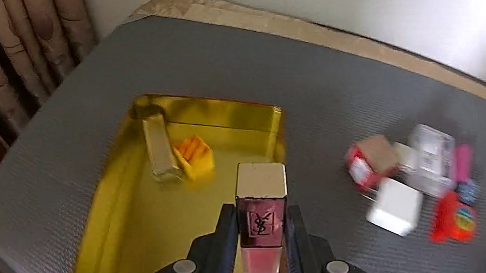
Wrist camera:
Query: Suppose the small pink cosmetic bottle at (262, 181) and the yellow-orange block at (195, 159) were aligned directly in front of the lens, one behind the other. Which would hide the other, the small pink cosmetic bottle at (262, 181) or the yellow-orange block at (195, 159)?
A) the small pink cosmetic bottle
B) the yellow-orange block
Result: A)
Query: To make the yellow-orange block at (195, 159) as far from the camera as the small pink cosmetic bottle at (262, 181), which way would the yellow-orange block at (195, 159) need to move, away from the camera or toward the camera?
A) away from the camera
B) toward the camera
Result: B)
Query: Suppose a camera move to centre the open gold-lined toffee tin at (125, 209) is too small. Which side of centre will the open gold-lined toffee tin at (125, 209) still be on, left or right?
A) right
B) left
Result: B)
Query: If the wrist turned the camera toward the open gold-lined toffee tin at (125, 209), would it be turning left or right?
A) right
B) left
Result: B)
